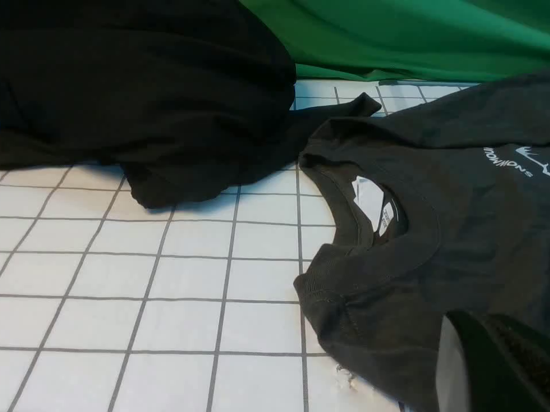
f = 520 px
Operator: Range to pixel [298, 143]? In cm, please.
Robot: 48.3 centimeters
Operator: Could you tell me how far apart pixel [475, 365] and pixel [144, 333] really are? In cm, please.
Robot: 25.0 centimeters
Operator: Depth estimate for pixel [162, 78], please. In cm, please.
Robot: 41.6 centimeters
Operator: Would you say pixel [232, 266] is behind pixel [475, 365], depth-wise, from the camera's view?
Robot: yes
